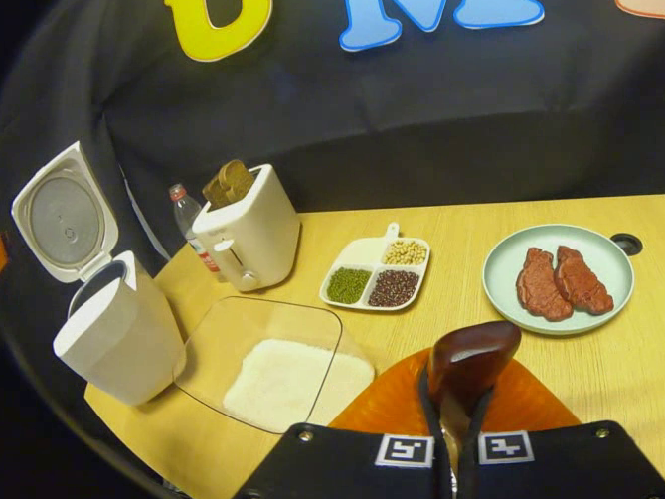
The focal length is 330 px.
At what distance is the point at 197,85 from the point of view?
632mm

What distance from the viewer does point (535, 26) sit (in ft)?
0.958

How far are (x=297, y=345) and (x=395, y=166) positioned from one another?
0.397 m

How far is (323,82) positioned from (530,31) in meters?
0.378

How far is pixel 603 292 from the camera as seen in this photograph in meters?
0.270

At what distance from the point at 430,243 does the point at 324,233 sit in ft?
0.804

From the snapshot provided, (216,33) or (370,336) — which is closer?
(370,336)

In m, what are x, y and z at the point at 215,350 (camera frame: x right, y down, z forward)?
(-0.188, 0.168, 0.435)

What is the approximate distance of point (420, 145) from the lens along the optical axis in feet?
1.717

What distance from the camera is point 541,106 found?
374 mm

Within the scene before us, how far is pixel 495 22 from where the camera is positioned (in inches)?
12.57

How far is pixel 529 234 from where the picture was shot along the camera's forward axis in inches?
15.60

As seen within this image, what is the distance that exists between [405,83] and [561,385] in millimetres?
547

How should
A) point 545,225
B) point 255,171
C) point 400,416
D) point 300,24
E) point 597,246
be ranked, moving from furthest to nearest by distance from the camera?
point 255,171
point 300,24
point 545,225
point 597,246
point 400,416

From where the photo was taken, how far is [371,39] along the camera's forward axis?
17.01 inches

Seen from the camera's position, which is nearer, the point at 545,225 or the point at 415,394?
the point at 415,394

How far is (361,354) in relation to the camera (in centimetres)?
36.5

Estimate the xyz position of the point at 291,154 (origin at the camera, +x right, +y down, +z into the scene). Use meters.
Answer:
(-0.099, -0.226, 0.670)

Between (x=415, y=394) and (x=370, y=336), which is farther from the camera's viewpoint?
(x=370, y=336)

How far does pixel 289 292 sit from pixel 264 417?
0.860 feet

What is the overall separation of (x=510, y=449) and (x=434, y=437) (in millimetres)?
23

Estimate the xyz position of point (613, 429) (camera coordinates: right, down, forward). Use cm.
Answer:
(6.7, 6.3, 4.9)

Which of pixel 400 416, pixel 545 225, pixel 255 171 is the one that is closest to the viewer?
pixel 400 416
